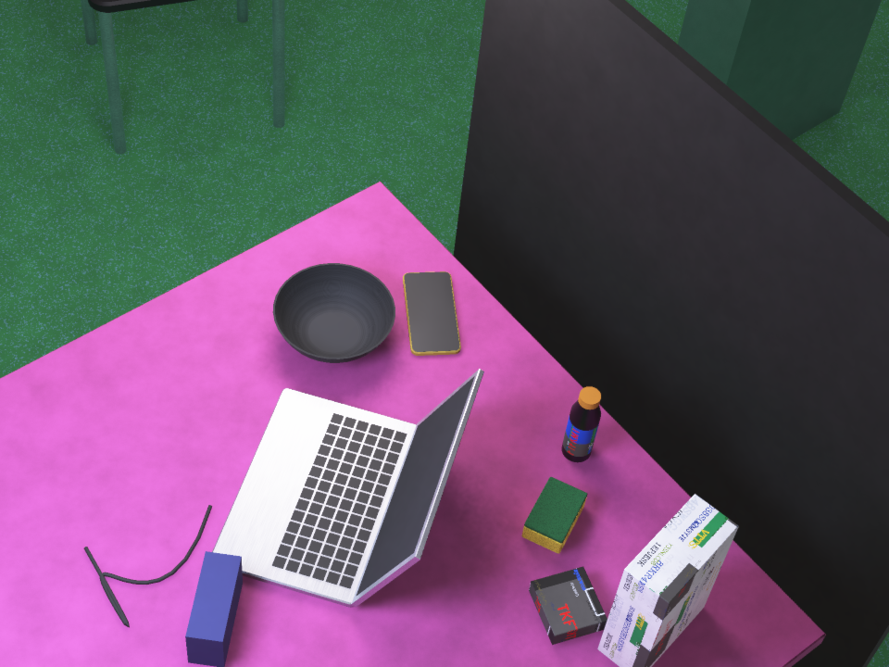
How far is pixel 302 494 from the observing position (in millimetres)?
2253

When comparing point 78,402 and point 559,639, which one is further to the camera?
point 78,402

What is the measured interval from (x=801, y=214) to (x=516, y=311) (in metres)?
0.837

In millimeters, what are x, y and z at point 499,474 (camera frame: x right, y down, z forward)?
(78, 201, 2314)

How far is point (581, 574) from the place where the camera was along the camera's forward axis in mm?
2194

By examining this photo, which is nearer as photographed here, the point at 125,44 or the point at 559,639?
the point at 559,639

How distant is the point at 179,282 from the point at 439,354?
1.289m

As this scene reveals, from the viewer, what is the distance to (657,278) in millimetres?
2486

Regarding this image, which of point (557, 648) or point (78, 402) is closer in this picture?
point (557, 648)

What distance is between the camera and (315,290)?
8.073ft

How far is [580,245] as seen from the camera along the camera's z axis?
2.620m

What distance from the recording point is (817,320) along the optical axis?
2.220m

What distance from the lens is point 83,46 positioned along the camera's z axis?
157.58 inches

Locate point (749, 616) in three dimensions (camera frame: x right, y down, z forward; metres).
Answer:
(0.414, 0.384, 2.206)

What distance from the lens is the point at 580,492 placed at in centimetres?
226.4

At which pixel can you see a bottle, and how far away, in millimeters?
[582, 425], 2263 millimeters

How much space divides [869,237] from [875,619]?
2.232 feet

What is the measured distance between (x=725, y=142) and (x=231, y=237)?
1.701m

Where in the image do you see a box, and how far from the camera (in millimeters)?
(667, 585), 1978 millimeters
